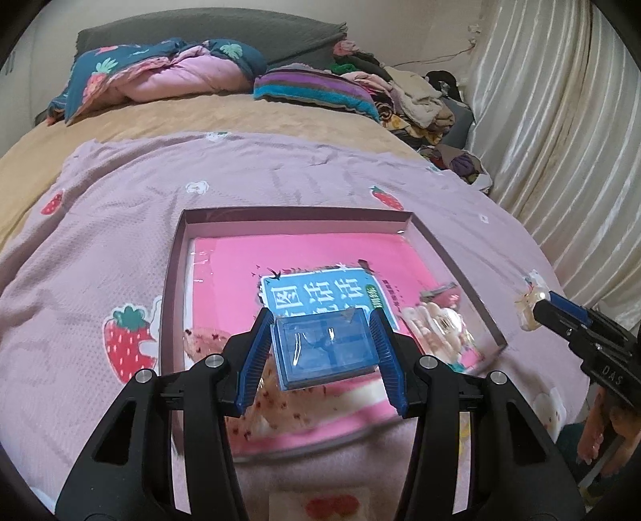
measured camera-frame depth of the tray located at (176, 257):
19.3 centimetres
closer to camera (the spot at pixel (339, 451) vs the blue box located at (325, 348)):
The blue box located at (325, 348)
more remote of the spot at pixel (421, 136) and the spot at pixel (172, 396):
The spot at pixel (421, 136)
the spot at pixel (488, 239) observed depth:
41.0 centimetres
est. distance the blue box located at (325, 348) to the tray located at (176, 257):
16.4 centimetres
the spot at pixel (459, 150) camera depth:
142.1 centimetres
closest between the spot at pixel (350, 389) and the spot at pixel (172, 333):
The spot at pixel (172, 333)
